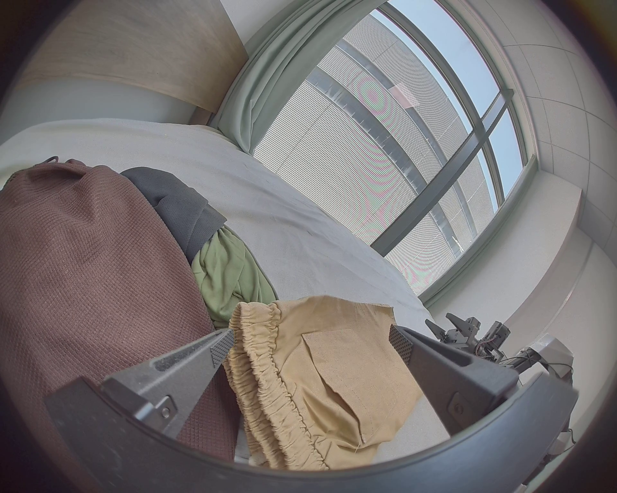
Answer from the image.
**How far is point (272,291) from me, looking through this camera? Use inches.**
About 7.7 inches.

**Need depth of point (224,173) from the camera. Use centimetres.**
About 40.3 centimetres.

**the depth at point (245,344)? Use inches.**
About 3.8 inches.

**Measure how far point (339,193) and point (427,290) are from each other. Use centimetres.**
About 153.8 centimetres.

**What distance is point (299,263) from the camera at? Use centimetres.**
About 33.6 centimetres.

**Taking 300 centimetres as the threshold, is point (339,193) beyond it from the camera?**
No.

